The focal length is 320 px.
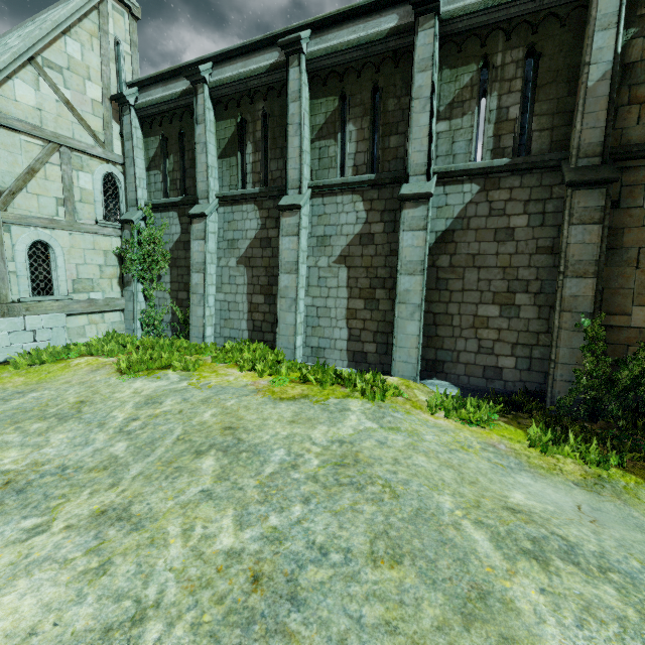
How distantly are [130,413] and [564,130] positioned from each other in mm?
11366

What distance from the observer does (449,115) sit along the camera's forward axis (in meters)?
8.37

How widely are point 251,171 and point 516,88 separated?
25.6 feet

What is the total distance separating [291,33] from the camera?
9.64 metres

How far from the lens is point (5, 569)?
2971 millimetres

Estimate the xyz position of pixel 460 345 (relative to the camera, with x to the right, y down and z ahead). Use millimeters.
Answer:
(3639, 600, 8531)

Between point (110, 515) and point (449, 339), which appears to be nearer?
point (110, 515)

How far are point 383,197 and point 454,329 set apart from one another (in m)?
4.20

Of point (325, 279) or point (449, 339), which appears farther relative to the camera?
point (325, 279)

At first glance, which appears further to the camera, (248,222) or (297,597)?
(248,222)

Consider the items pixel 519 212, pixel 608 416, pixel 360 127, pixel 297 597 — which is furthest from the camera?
pixel 360 127

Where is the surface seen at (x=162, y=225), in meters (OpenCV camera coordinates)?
(-6.15, -3.75, 12.42)

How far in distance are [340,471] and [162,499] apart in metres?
2.17

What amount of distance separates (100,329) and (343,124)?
37.4 ft

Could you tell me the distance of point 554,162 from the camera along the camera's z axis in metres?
7.51

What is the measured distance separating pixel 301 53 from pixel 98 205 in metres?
9.03

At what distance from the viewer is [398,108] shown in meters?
8.84

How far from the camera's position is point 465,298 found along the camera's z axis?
27.7 feet

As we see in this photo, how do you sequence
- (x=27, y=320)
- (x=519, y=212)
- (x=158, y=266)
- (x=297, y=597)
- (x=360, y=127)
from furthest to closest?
(x=158, y=266), (x=27, y=320), (x=360, y=127), (x=519, y=212), (x=297, y=597)

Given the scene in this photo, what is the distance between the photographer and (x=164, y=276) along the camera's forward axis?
12.9 metres

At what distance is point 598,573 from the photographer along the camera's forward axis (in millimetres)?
2998

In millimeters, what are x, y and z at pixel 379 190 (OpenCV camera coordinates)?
(1637, -3782, 9273)

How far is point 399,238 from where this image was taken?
855 cm
